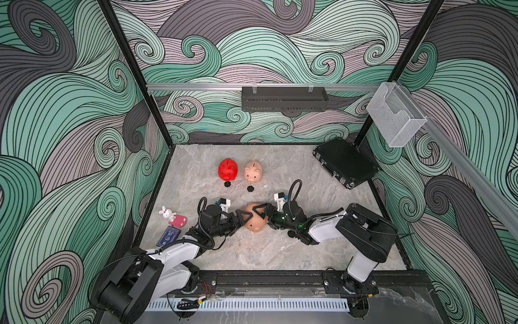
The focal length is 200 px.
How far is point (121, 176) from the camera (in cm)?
83.4
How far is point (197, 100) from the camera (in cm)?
105.6
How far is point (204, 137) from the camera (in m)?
1.246
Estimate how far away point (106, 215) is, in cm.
75.2
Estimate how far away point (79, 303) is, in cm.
63.0
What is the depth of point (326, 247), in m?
0.840
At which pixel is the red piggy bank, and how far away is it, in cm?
(228, 169), 99.4 cm
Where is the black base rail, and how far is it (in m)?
(309, 282), 0.760 m
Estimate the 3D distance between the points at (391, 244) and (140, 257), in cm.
59.8
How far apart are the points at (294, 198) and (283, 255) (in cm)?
24.1
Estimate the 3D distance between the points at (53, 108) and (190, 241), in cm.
53.8
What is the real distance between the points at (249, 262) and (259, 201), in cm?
27.7
